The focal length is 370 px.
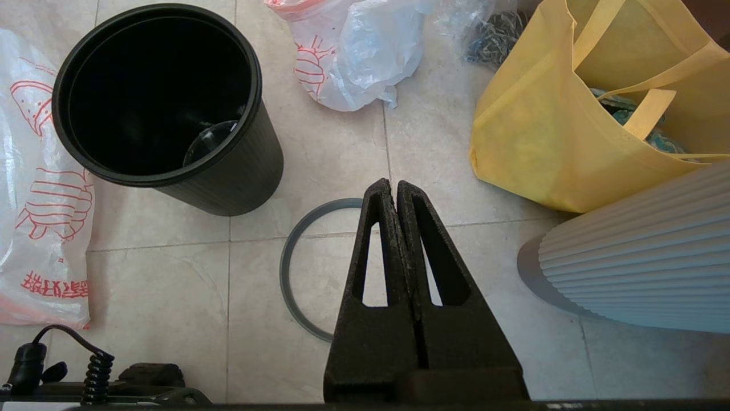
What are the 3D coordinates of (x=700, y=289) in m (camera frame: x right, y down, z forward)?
(0.303, 0.074, 0.329)

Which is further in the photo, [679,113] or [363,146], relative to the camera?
[363,146]

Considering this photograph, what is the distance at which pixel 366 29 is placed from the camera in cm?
55.7

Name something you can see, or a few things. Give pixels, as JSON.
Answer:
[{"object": "ring", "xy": [296, 269]}]

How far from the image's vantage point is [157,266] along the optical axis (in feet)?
2.136

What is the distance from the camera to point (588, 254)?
452mm

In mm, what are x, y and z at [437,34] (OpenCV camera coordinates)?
(146, -360, 756)

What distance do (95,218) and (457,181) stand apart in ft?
2.218

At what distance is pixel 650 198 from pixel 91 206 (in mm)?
807

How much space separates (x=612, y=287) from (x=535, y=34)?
33.5cm

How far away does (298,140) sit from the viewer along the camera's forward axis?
2.329 feet

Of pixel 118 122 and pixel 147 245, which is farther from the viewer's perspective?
pixel 147 245

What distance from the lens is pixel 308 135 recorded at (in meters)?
0.711

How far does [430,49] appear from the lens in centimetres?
74.9

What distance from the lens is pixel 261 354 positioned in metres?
0.613

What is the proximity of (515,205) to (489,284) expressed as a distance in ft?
0.507

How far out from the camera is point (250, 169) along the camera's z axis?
52.0 cm

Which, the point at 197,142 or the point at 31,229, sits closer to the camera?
the point at 31,229
